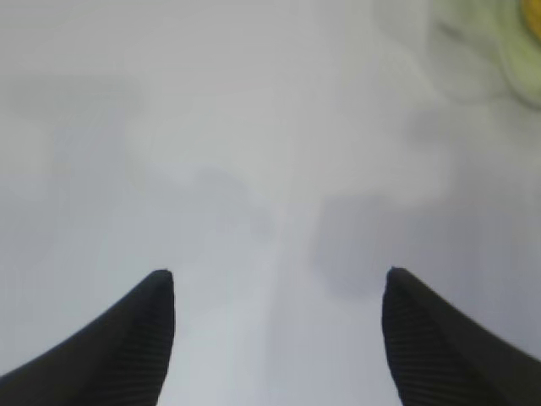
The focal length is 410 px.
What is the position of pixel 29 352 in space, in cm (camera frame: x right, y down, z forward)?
(-14.2, 9.6, 24.6)

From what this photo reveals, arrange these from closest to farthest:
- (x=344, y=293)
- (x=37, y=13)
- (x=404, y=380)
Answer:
(x=404, y=380) → (x=344, y=293) → (x=37, y=13)

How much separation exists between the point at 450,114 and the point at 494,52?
5.5 cm

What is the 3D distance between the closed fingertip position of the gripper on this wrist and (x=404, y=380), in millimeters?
38

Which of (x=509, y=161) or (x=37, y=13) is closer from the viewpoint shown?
(x=509, y=161)

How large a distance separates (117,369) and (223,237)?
176 mm

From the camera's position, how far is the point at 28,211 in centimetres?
27.1

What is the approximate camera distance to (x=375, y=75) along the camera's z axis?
0.926ft

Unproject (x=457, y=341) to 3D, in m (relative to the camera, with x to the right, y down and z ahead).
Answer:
(0.036, 0.029, 0.081)

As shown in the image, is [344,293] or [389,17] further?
[389,17]

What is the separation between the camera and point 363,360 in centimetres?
23.3

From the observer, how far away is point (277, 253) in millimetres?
252

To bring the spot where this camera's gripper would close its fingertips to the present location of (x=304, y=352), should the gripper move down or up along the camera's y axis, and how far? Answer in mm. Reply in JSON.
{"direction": "down", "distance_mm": 60}

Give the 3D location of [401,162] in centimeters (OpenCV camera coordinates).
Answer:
(8.3, -1.7, 26.3)

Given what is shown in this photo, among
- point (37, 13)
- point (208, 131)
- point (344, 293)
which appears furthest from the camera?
point (37, 13)

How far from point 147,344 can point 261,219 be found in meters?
0.164

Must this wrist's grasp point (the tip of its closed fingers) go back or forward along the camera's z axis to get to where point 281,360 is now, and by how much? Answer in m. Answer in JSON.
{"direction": "forward", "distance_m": 0.115}

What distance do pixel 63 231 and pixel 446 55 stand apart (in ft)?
0.906

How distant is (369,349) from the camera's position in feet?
0.768

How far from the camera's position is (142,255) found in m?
0.258

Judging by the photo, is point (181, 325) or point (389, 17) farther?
point (389, 17)

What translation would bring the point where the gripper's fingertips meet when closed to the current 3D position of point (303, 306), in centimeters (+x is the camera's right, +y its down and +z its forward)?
(1.7, 3.7, 12.2)

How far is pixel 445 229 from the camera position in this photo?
25.0 centimetres

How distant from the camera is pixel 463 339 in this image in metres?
0.082

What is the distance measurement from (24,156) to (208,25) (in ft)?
0.511

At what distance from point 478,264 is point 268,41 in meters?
0.199

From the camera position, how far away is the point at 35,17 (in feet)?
1.035
